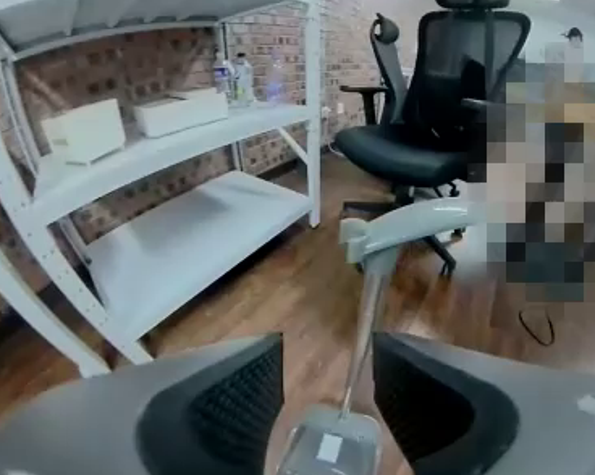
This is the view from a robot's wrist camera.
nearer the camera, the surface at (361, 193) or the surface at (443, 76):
The surface at (443, 76).
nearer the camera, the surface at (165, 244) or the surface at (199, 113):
The surface at (199, 113).
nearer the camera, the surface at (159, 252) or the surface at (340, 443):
The surface at (340, 443).
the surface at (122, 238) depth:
96.1 centimeters.
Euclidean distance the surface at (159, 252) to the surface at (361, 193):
116.8 centimeters.
